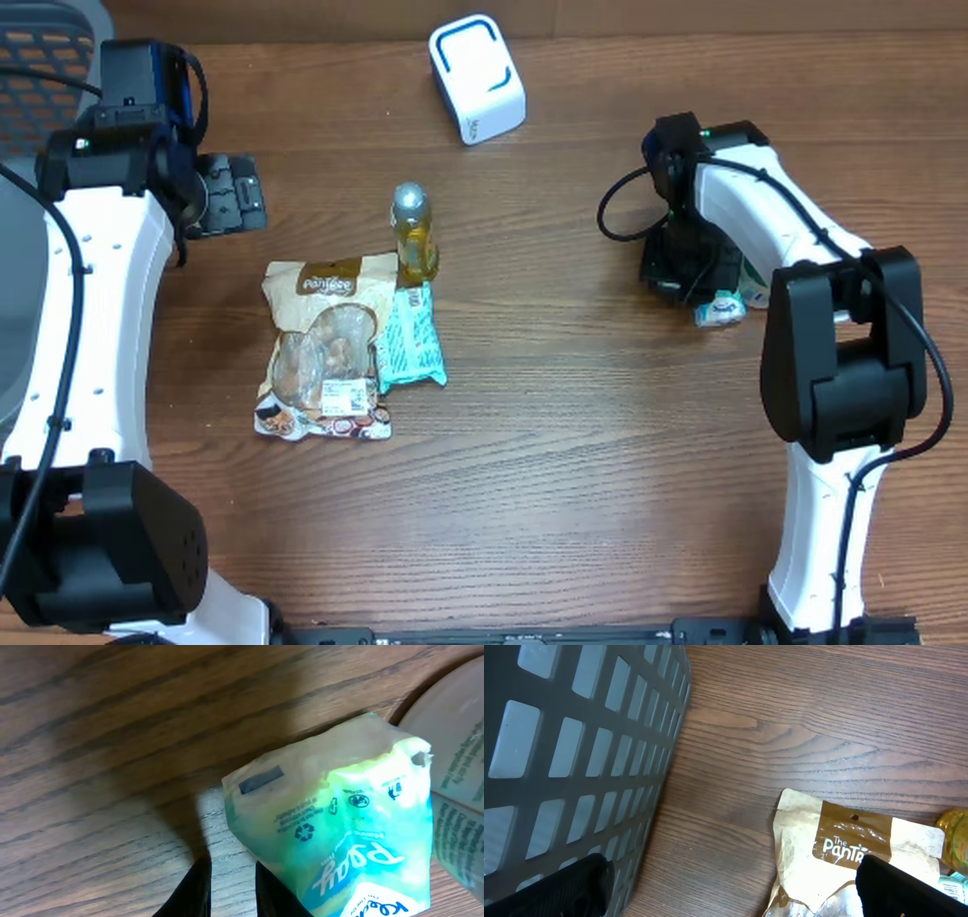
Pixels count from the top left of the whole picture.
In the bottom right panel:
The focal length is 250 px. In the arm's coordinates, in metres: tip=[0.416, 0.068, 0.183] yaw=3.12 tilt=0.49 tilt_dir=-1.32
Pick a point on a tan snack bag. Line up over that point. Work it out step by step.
Tan snack bag: pixel (847, 849)
Spot straight below the gripper: (748, 814)
Error right in the picture ≈ 0.096 m
Error up in the picture ≈ -0.027 m
Picture right, in the arm's axes = (cos(yaw), sin(yaw)) = (cos(3.12), sin(3.12)) = (-1.000, 0.022)
Picture up, in the arm's axes = (-sin(yaw), cos(yaw)) = (-0.022, -1.000)
Move = error right · picture right + error up · picture up = 0.096 · (-1.000, 0.022) + (-0.027) · (-0.022, -1.000) = (-0.095, 0.029) m
Goal = tip + move = (0.416, 0.068) + (-0.095, 0.029) = (0.321, 0.097) m
Distance to move = √((-0.095)² + 0.029²) = 0.099 m
Lined up to begin with (within 0.02 m)? 0.099 ≥ 0.02, so no
